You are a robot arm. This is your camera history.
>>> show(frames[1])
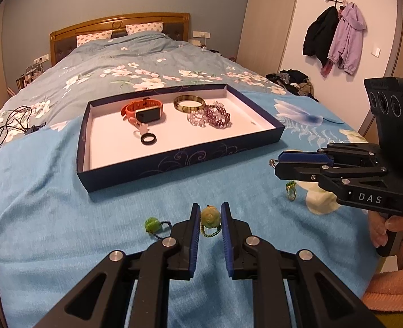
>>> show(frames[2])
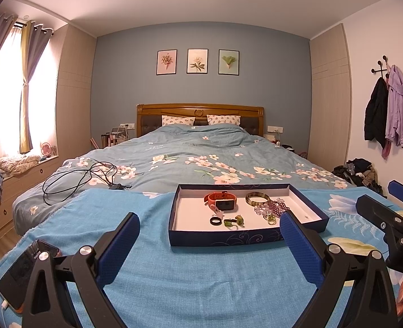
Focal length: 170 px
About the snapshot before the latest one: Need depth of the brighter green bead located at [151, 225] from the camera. approx. 14.3 cm
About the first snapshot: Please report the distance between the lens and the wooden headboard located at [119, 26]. approx. 137.9 cm
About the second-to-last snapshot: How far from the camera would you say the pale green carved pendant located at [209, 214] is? approx. 12.5 cm
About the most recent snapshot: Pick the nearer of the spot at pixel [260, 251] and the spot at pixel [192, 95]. the spot at pixel [260, 251]
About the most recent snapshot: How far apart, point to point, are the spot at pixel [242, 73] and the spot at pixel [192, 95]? approx. 80.7 cm
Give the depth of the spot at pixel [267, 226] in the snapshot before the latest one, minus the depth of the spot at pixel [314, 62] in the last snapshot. -180.6 cm
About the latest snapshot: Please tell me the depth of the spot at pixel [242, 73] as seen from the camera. approx. 221.1 cm
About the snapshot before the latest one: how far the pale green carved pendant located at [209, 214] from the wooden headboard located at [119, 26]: approx. 227.4 cm
